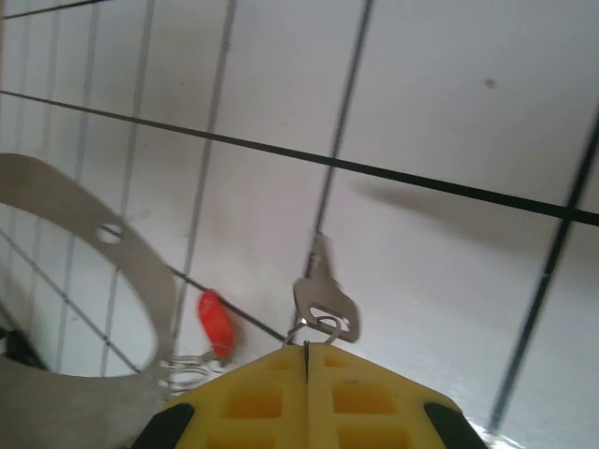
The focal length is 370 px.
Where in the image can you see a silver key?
(323, 293)

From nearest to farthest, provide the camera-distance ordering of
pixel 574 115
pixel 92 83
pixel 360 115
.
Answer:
1. pixel 574 115
2. pixel 360 115
3. pixel 92 83

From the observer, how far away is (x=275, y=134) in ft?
0.677

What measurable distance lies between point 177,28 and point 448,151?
218mm

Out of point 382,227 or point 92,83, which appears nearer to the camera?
point 382,227

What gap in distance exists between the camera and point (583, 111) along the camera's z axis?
0.401 ft

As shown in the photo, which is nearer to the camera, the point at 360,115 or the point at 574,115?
the point at 574,115

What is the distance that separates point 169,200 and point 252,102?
0.101 m

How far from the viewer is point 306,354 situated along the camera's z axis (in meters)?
0.082

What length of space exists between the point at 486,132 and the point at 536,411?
0.340 ft

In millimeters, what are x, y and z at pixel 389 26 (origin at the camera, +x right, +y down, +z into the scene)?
(41, -90, 164)

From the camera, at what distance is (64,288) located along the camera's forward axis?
397 millimetres

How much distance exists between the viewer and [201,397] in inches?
2.58

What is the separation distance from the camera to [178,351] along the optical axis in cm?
26.7

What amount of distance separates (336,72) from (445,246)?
0.325 feet

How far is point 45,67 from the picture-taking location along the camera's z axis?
0.425m

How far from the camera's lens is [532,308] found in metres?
0.132

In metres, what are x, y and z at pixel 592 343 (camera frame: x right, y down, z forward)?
(0.097, 0.038, 0.121)
